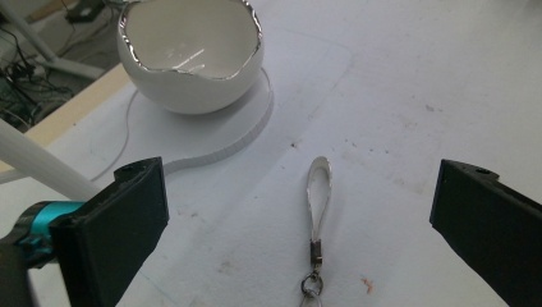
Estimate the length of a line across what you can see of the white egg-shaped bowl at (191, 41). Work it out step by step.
True size ≈ 12.3 cm
Edges: (120, 56), (262, 56)
Size in the image = 262 - 120 = 142 px
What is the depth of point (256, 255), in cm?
22.0
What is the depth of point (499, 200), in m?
0.071
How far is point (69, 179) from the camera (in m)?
0.214
